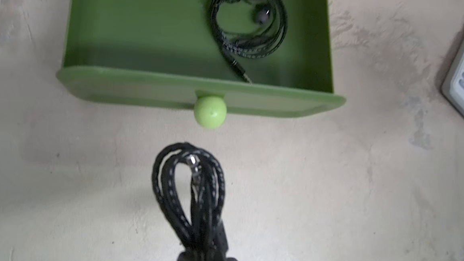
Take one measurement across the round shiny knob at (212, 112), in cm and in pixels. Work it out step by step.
Real size ≈ 2.3 cm
Opposite edges: (194, 112), (227, 112)
Size in the image = 227 − 194 = 33 px
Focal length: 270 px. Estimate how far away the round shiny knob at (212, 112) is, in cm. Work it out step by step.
Distance from the camera = focal length × real size ÷ size in the image = 270 × 2.3 ÷ 33 = 18.8 cm
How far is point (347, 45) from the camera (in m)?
0.285
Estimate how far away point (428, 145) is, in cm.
29.1
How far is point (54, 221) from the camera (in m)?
0.185
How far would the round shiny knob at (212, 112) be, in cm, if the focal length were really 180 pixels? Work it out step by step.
Distance from the camera = focal length × real size ÷ size in the image = 180 × 2.3 ÷ 33 = 12.5 cm
